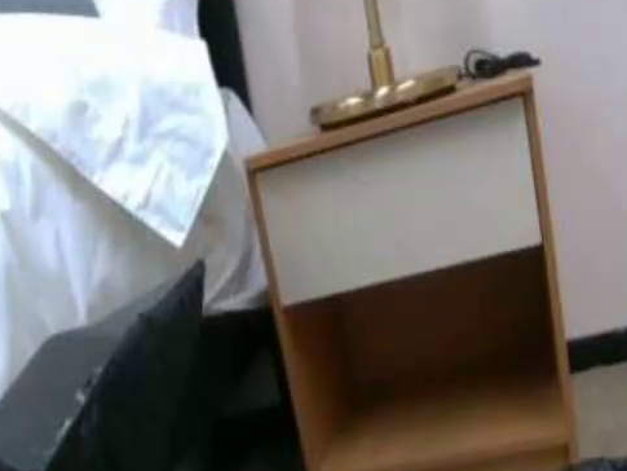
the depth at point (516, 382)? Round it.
Around 1.01 metres.
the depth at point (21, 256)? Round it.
Around 0.52 metres.
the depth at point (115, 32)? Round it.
Around 0.64 metres.
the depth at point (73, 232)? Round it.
Around 0.57 metres.
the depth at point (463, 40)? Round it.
Around 1.13 metres.
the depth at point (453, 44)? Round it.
Around 1.13 metres.
